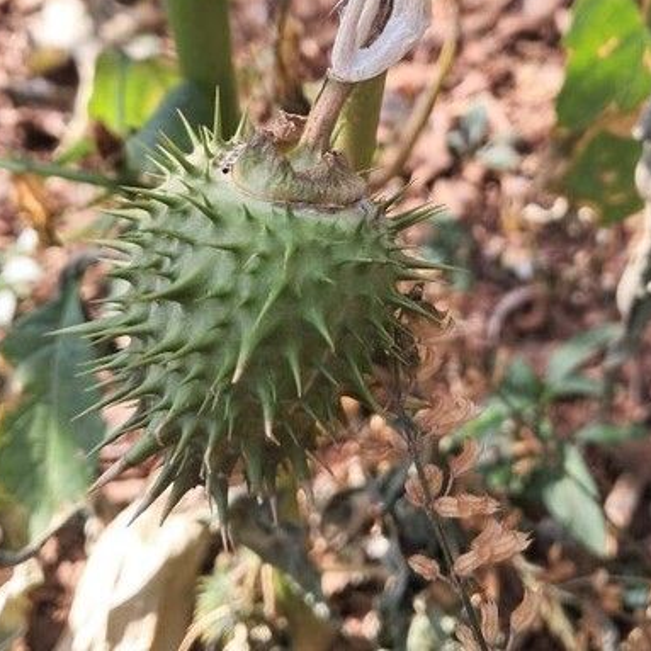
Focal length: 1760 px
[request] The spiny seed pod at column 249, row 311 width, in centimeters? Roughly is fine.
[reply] Approx. 4 centimeters.
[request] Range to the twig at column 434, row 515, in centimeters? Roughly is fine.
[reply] Approx. 24 centimeters.
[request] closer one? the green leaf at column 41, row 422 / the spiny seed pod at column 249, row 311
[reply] The spiny seed pod.
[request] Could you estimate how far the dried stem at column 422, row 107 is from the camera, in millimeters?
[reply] Approx. 312 millimeters.
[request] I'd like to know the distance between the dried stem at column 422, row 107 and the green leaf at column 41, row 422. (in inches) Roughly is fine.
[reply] Approx. 3 inches.
